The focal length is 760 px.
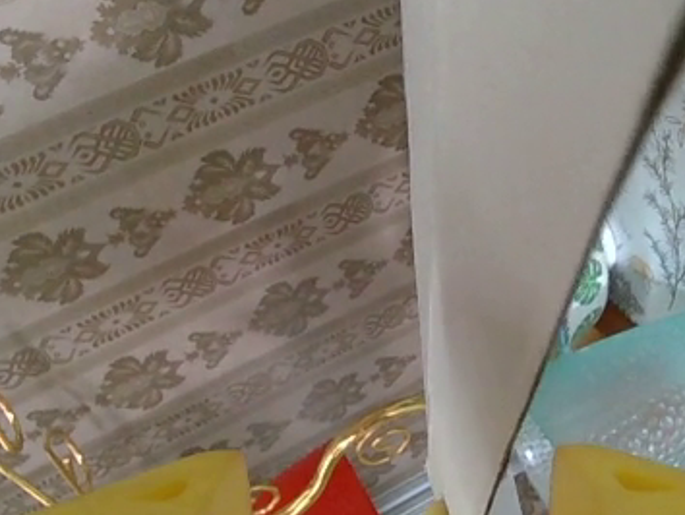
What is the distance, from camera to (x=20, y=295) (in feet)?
1.78

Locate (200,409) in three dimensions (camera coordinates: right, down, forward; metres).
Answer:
(-0.124, 0.133, 0.686)

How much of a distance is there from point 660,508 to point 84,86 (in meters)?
0.45

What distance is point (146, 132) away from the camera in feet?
1.64

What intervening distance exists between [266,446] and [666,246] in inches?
20.18

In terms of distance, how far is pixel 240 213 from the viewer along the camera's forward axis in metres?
0.57

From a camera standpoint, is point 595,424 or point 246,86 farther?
point 246,86

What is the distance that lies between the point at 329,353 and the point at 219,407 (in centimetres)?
10.9

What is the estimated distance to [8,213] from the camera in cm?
50.0

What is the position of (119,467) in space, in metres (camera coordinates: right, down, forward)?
(-0.196, 0.184, 0.693)

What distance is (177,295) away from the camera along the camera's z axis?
595mm

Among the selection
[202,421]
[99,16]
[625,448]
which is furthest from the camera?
[202,421]

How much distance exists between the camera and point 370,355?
2.398 feet

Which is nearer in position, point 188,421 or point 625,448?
point 625,448

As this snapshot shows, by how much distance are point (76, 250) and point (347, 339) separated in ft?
0.87

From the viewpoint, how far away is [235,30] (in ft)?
1.56

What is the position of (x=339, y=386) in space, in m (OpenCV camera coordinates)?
(-0.002, 0.123, 0.742)

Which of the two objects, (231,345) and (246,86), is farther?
(231,345)

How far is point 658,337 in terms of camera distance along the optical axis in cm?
28.7

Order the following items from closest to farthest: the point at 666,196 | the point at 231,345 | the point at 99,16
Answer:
the point at 666,196 → the point at 99,16 → the point at 231,345

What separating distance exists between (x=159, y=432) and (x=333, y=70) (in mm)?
362

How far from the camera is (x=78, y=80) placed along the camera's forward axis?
0.46 metres
